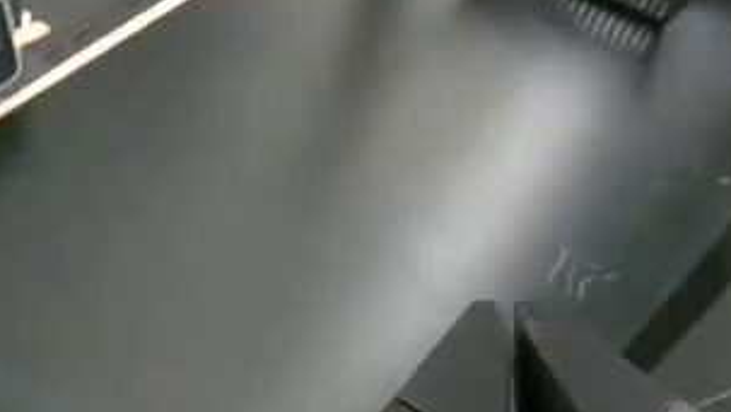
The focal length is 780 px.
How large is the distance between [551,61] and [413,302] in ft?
0.686

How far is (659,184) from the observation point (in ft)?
1.359

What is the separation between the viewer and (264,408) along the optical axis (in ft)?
0.947

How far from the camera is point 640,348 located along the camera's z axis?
244mm

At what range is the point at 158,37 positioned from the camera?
413 mm

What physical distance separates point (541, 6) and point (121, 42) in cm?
26.2

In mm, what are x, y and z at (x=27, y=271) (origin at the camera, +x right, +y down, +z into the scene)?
(-125, 24, 309)

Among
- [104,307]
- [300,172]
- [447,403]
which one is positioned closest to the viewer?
[447,403]

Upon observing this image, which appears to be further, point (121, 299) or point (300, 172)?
point (300, 172)

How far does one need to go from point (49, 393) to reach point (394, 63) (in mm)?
246

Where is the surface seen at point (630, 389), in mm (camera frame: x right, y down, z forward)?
(26, 18, 75)

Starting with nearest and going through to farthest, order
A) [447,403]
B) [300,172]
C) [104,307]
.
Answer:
[447,403], [104,307], [300,172]

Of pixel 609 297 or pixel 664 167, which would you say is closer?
pixel 609 297

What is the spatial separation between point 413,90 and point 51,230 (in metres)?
0.194

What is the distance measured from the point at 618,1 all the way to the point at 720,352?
0.272 m

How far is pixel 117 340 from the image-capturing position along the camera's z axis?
11.66 inches

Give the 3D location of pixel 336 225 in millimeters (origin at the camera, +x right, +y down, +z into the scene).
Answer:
(-12, 8, 352)

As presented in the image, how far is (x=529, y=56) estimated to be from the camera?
469 millimetres

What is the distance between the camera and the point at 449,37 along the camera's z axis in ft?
1.529

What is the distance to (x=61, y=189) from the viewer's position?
33.7 centimetres

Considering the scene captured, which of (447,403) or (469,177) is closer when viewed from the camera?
(447,403)

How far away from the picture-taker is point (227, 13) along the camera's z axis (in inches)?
17.27

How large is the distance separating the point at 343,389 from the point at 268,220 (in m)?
0.085
